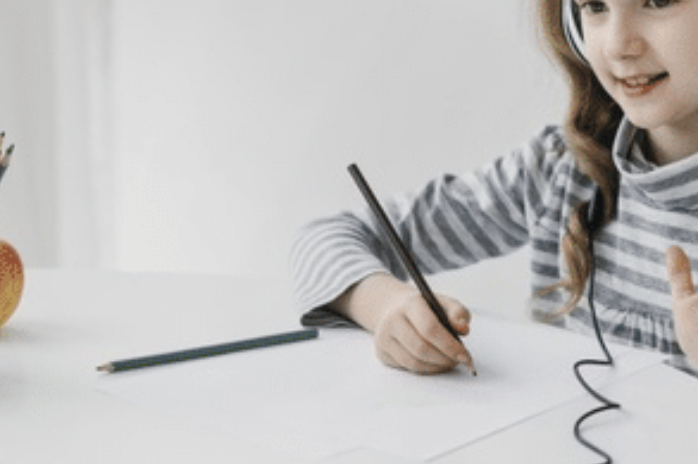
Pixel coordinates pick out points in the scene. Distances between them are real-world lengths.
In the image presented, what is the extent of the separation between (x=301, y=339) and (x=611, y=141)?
15.1 inches

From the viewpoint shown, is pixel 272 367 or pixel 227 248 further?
pixel 227 248

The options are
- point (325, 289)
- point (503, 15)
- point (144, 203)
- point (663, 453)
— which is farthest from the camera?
point (144, 203)

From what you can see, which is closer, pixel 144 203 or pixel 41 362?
pixel 41 362

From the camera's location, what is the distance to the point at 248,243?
2793 millimetres

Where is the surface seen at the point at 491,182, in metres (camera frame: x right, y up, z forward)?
(0.13, 0.05, 1.64)

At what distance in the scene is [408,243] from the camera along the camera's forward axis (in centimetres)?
165

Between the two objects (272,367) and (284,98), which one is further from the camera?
(284,98)

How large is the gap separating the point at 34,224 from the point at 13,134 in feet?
0.42

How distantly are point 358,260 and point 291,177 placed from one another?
4.24ft

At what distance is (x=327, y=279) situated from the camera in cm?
140

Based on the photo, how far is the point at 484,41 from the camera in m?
2.47

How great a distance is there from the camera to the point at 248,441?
1101 millimetres

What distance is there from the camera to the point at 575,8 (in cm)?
149

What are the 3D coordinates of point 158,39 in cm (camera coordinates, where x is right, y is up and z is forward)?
(-30, 30, 278)

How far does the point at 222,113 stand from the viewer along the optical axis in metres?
2.75

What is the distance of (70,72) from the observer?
246cm

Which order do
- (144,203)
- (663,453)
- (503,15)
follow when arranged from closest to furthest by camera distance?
1. (663,453)
2. (503,15)
3. (144,203)

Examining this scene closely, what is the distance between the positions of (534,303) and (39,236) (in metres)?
1.00

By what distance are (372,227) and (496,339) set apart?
0.89ft

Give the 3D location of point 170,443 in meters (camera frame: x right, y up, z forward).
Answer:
(-0.11, -0.13, 1.09)

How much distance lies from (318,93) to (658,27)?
128cm

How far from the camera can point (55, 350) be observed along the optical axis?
51.2 inches
